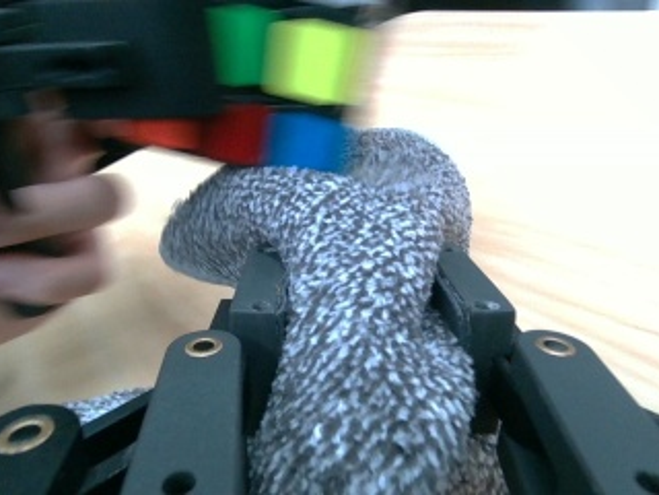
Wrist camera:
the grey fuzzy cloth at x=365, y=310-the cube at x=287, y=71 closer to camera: The grey fuzzy cloth
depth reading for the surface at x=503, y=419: 7.3 centimeters
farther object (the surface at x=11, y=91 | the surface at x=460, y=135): The surface at x=460, y=135
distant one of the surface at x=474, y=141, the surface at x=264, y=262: The surface at x=474, y=141
